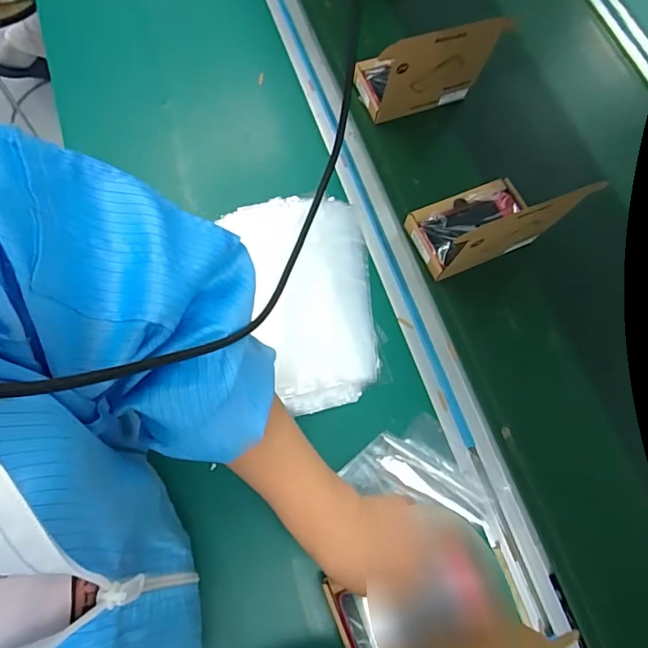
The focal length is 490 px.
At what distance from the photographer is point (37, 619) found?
182mm

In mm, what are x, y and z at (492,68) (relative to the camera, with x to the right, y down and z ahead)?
(222, -337, 646)

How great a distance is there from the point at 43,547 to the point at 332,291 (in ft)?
1.308

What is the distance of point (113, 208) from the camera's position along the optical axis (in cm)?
26.2

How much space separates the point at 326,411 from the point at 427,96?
1.323 ft

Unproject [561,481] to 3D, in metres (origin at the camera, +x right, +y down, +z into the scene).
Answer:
(0.229, 0.151, 0.472)

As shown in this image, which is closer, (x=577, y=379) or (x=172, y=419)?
(x=172, y=419)

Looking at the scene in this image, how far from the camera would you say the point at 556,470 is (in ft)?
1.561

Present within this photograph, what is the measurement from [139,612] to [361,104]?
1.892ft

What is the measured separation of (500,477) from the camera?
0.480 meters

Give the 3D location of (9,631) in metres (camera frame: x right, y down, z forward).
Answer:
(-0.109, 0.107, 0.171)

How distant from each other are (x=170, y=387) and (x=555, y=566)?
0.399 metres

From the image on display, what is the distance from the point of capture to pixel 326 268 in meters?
0.532

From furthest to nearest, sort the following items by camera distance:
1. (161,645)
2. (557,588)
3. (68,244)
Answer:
(557,588)
(161,645)
(68,244)

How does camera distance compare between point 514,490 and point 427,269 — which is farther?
point 427,269

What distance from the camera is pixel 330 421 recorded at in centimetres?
48.5

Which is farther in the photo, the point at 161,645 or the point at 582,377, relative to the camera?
the point at 582,377

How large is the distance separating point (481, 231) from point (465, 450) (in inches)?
8.32

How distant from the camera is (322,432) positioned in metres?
0.482

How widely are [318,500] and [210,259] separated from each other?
179 mm

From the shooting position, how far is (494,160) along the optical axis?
2.225ft

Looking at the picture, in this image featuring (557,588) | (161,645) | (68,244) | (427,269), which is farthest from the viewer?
(427,269)

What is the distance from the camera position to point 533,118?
68.9 centimetres
